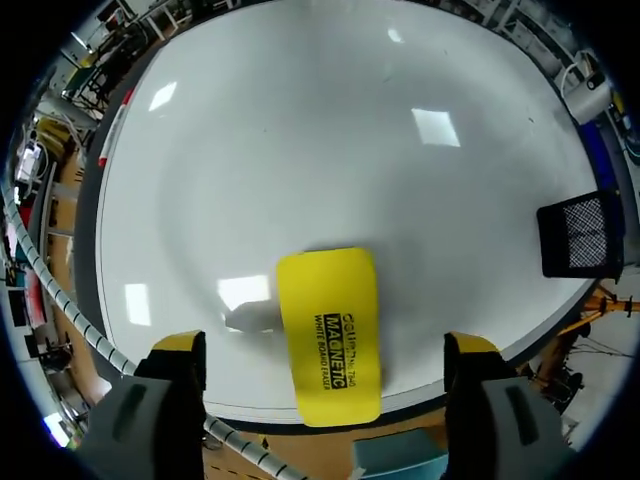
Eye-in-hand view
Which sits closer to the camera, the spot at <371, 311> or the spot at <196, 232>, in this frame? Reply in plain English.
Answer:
Comparing how far the spot at <371, 311> and the spot at <196, 232> are from the camera, the nearer is the spot at <371, 311>.
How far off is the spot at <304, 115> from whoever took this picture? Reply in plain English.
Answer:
The image puts the spot at <304, 115> at a depth of 13.8 cm.
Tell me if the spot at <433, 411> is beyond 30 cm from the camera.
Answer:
nope
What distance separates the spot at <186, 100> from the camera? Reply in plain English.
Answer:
The estimated depth of the spot at <186, 100> from the camera is 14.5 cm.
